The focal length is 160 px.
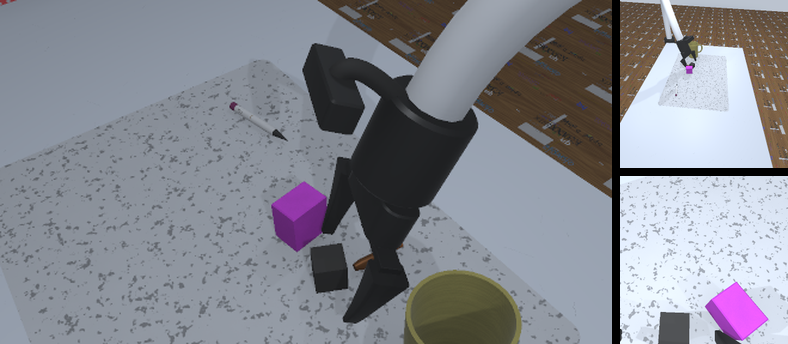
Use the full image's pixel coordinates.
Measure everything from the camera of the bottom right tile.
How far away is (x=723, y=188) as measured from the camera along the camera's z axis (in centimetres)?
26.2

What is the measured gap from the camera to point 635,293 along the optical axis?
172 mm

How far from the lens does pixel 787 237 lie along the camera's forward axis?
0.772 ft

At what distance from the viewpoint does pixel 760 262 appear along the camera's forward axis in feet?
0.70

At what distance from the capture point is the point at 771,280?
0.20 m

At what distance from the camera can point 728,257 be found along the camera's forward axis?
0.21 m

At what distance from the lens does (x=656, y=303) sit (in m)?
0.17

